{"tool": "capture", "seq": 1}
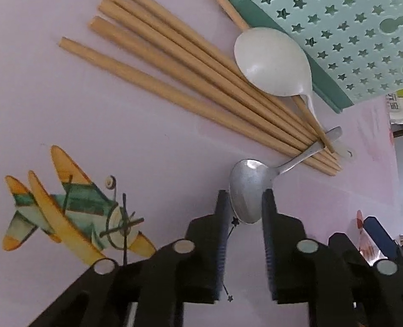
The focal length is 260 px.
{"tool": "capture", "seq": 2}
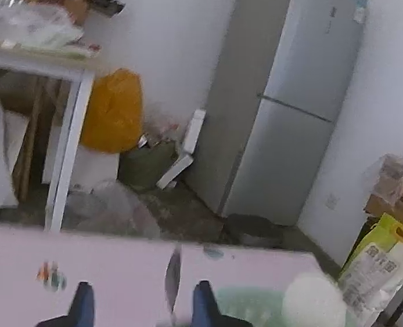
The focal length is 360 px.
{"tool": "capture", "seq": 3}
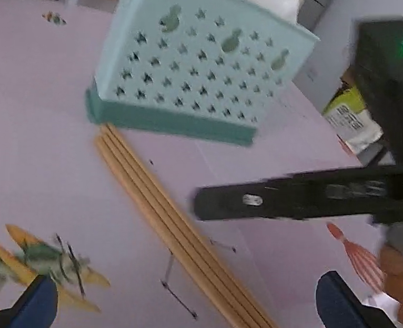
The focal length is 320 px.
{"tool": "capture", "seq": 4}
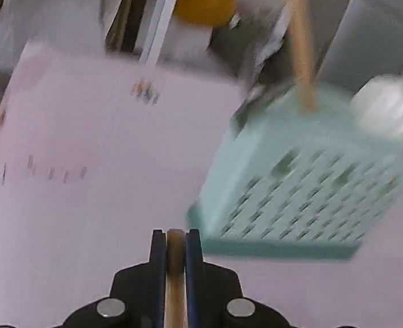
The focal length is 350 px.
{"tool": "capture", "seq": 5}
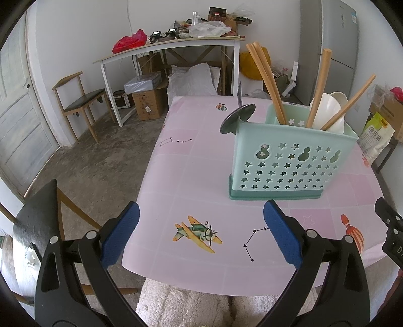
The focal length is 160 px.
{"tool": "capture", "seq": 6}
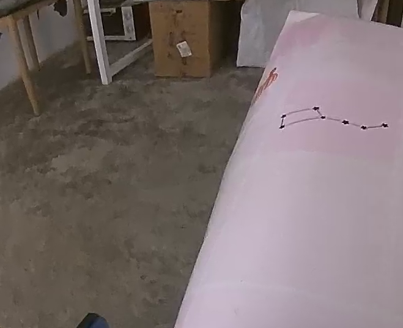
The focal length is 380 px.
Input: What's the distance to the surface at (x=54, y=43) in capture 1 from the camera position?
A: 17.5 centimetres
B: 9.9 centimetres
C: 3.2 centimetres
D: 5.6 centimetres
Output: B
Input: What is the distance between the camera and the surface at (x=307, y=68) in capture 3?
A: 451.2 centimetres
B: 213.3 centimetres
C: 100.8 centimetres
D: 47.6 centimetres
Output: B
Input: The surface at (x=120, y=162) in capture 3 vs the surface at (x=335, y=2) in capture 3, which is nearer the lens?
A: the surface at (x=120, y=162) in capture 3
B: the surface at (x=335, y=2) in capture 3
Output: A
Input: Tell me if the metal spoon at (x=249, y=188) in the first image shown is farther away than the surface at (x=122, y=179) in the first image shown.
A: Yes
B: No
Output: A
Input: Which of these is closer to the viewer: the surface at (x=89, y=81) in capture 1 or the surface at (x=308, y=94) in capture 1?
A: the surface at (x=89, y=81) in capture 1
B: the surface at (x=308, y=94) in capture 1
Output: A
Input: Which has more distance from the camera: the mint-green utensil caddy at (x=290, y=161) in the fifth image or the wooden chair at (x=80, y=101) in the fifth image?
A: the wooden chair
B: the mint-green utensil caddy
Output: A
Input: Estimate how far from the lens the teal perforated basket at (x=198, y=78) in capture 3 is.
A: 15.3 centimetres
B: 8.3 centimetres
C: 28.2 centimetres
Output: C
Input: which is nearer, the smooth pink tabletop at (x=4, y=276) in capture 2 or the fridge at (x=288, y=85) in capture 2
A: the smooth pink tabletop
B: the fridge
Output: A
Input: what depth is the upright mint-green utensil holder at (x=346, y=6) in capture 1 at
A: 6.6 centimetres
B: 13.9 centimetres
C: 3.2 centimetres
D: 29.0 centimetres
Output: B
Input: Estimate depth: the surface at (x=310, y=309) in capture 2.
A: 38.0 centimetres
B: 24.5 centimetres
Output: B
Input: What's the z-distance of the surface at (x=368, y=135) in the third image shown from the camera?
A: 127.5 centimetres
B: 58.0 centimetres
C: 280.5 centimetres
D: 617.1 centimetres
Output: A
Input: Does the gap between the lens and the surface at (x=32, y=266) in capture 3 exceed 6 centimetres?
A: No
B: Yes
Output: B
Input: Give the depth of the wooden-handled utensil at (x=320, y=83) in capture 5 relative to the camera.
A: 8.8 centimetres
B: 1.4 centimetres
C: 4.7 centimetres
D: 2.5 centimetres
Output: A
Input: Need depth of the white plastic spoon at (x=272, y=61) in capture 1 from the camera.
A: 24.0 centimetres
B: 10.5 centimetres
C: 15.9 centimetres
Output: C
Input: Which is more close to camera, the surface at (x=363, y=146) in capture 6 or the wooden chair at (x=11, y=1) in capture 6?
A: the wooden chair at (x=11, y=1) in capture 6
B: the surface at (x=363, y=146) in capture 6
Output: B
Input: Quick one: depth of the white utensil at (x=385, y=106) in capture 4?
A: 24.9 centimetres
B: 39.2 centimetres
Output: A
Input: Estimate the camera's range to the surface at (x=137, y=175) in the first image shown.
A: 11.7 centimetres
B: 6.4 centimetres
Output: A
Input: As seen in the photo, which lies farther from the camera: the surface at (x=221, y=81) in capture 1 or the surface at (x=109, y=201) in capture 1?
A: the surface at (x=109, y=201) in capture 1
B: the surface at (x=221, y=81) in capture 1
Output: B
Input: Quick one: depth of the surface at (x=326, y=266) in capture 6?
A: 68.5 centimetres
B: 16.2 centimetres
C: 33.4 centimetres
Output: B
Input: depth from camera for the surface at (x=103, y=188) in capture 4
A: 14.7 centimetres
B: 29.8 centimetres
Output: B
